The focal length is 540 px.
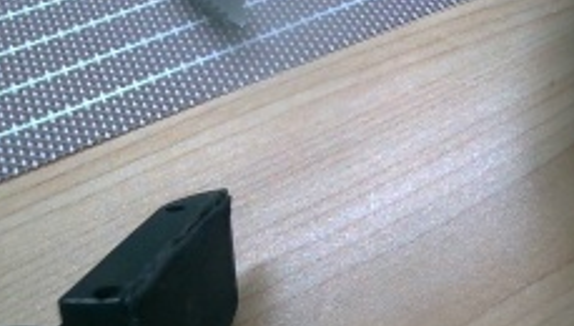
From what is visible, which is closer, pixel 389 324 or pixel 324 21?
pixel 389 324

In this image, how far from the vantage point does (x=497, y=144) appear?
0.12m

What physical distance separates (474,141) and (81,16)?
0.10m

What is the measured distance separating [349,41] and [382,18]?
0.037ft

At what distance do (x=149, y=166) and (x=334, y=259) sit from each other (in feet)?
0.15

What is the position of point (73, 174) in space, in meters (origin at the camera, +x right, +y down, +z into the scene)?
(-0.044, 0.003, 0.124)

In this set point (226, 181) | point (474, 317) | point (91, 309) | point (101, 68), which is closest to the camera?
point (91, 309)

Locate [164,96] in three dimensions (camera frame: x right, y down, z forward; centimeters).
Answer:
(-2.7, -1.5, 13.3)

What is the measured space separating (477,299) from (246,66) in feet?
0.25

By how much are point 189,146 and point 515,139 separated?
0.236 feet

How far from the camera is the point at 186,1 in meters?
0.15

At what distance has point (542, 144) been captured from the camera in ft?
0.37

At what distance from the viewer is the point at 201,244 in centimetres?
8.0

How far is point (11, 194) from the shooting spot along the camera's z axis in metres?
0.12

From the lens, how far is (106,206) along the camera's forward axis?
0.12 meters

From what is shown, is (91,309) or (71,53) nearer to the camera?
(91,309)

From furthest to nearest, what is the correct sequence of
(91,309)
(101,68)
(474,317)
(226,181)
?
(101,68)
(226,181)
(474,317)
(91,309)

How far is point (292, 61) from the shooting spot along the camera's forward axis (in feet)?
0.44

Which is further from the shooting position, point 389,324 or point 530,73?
point 530,73

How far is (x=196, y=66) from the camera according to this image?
0.14 meters

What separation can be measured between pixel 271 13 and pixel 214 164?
0.152ft

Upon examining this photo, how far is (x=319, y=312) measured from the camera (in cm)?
10.1

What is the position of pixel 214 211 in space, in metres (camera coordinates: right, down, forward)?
(-0.010, 0.007, 0.084)
